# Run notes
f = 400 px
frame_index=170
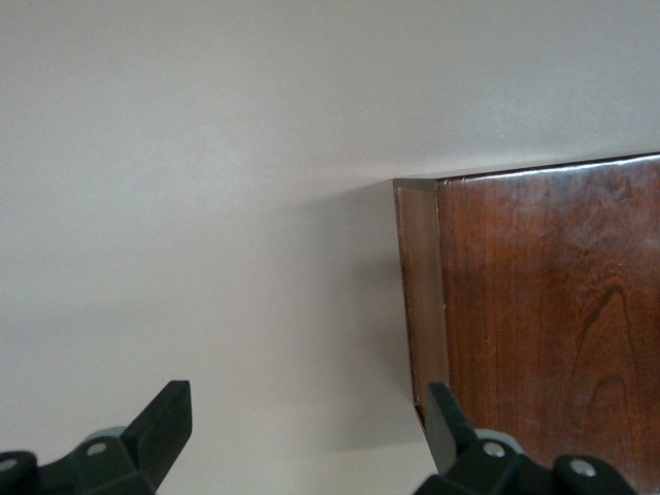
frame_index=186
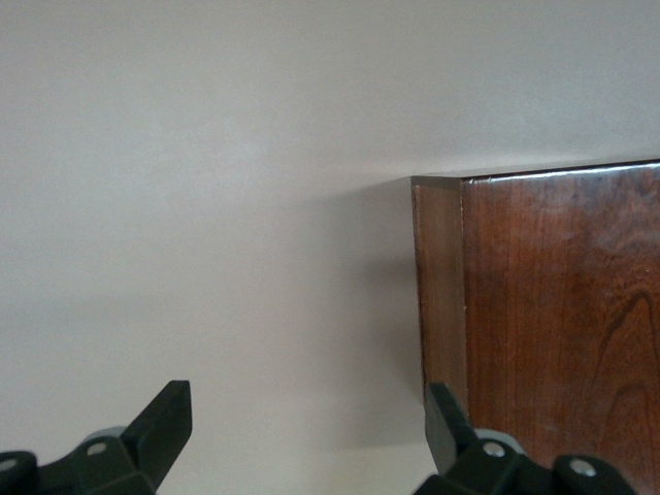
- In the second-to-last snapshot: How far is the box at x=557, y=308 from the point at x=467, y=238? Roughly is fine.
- Around 108 mm
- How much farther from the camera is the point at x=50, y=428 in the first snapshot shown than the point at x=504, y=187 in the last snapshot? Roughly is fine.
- 261 mm
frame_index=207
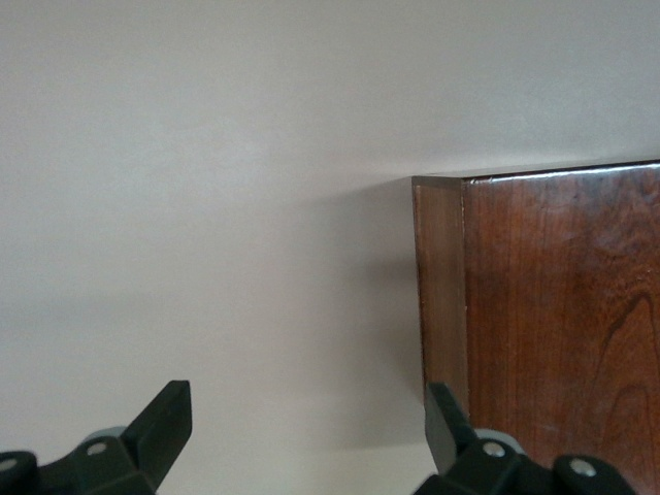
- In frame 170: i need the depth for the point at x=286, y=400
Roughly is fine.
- Around 597 mm
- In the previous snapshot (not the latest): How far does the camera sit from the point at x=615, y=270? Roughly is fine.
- Around 346 mm
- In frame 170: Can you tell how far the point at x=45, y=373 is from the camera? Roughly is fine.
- Around 580 mm
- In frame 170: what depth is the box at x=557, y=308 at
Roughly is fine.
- Around 362 mm
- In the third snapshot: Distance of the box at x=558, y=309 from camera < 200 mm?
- No
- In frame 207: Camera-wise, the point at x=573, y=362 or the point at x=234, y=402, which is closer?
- The point at x=573, y=362
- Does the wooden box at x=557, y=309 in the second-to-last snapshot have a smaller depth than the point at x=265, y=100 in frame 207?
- Yes
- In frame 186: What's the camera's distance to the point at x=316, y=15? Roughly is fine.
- Around 499 mm
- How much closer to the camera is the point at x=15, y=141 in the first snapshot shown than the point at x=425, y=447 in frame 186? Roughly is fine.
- 86 mm
